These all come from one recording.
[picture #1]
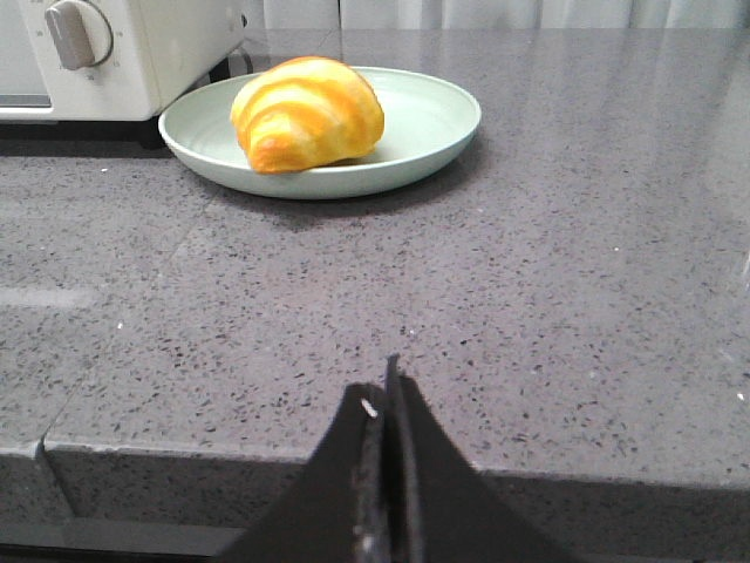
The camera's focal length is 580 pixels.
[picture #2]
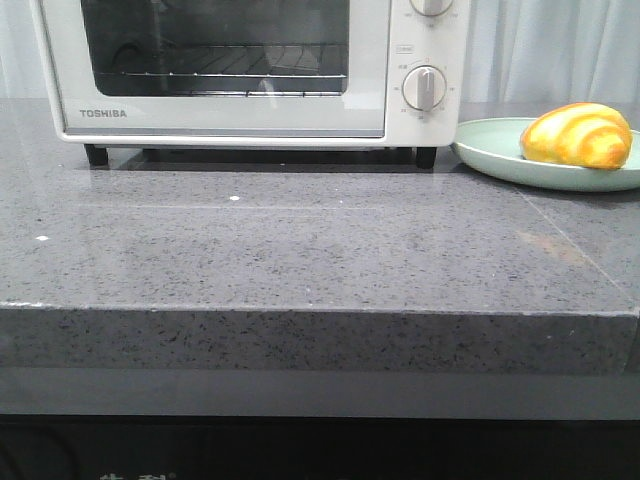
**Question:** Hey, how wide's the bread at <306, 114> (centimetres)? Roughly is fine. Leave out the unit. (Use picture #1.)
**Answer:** 8

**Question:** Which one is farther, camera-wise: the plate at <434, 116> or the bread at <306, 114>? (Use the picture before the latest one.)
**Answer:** plate

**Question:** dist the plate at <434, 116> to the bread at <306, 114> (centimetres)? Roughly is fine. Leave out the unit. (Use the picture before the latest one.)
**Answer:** 15

